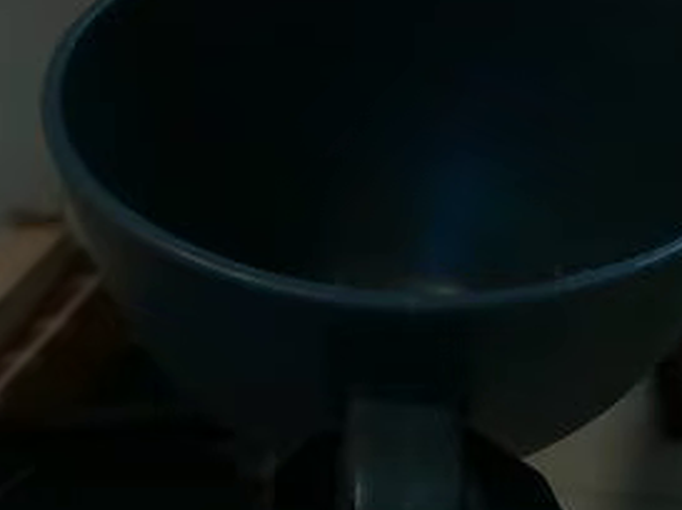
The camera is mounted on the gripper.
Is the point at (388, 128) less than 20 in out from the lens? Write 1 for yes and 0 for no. 1
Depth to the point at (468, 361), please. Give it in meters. 0.101 m.
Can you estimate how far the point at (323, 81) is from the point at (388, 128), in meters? 0.015 m.
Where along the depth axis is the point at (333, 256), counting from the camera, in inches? 7.1 in.
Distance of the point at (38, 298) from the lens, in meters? 0.538 m.
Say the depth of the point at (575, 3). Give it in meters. 0.157 m.
